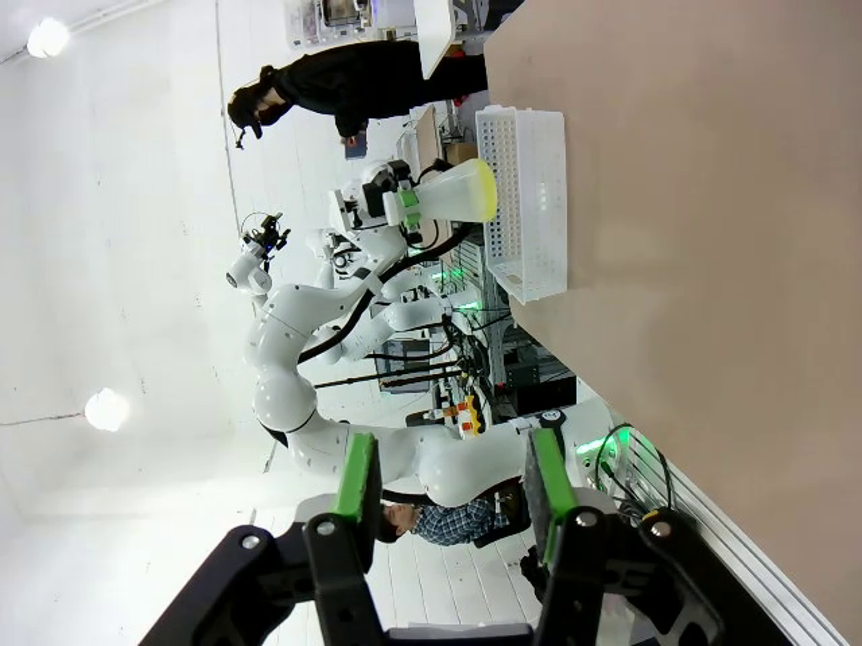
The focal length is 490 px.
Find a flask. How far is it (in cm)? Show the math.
Pixel: (451, 197)
Endpoints: (416, 191), (496, 191)
Size in pixels = 496 - 416 = 80 px
True size ≈ 12.8 cm
Distance from the camera = focal length · true size / size in pixels = 490 · 12.8 / 80 = 78.4 cm
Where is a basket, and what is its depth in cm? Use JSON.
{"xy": [532, 202], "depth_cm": 66.7}
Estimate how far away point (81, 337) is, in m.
4.289
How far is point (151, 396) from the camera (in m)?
4.660
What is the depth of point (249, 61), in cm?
363.2
